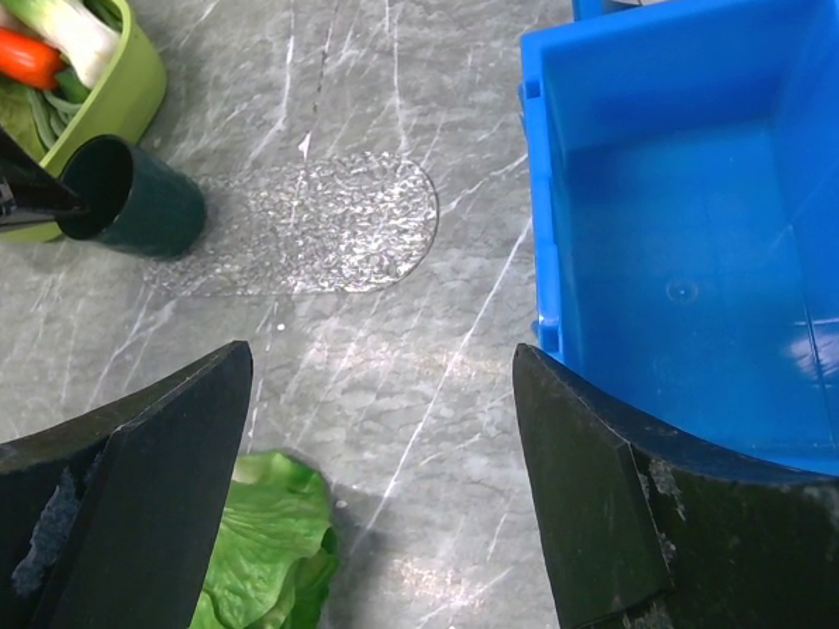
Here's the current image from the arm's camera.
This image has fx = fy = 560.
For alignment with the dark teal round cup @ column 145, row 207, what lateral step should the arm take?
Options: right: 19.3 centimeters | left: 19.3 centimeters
left: 19.3 centimeters
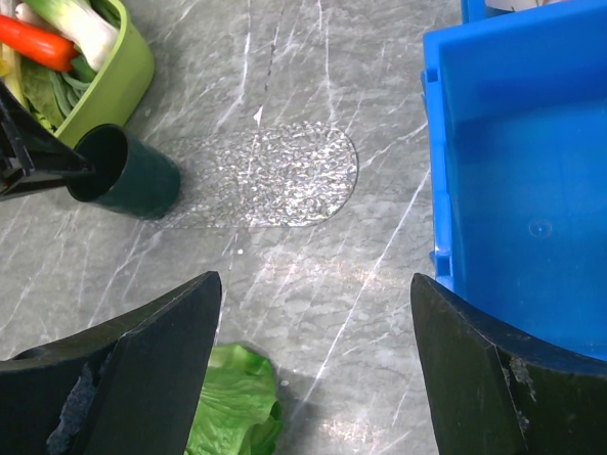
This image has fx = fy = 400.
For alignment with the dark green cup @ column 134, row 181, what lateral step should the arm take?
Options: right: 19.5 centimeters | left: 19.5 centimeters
left: 19.5 centimeters
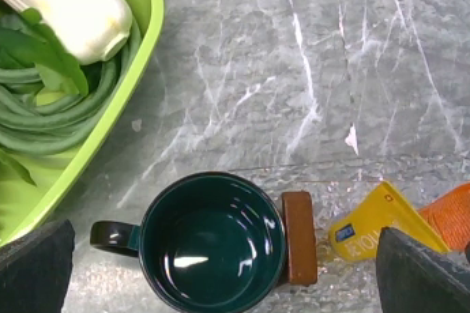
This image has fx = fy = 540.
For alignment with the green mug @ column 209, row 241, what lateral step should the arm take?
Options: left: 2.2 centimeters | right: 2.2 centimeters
left: 2.2 centimeters
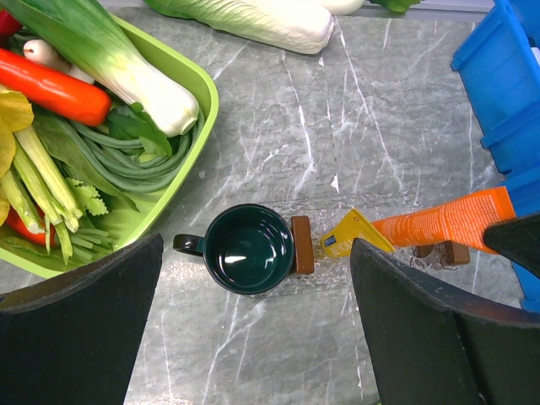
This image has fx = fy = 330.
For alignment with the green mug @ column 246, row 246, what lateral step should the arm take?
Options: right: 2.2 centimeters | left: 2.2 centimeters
left: 2.2 centimeters
